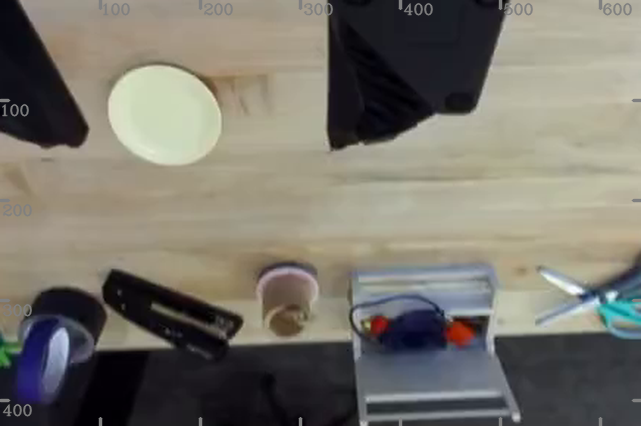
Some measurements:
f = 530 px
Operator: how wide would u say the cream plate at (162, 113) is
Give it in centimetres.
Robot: roughly 11.5cm
